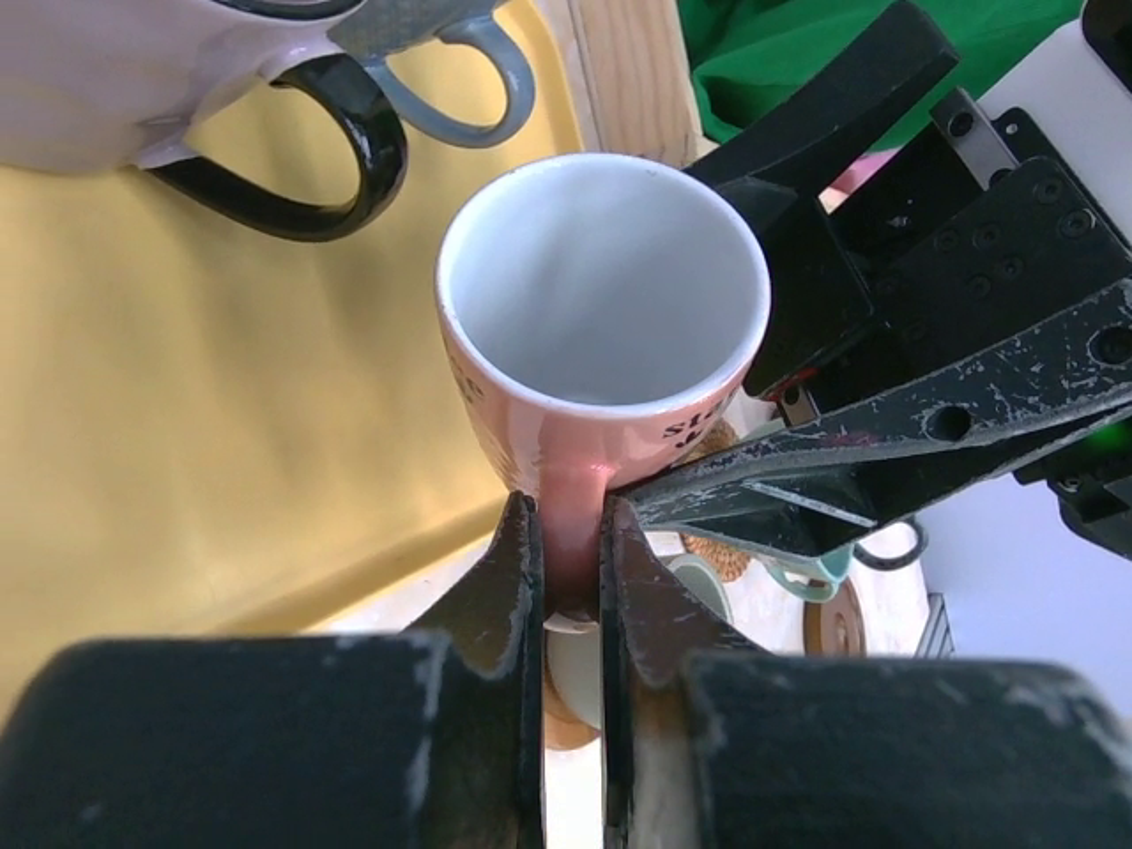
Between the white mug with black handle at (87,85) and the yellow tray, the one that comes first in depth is the white mug with black handle.
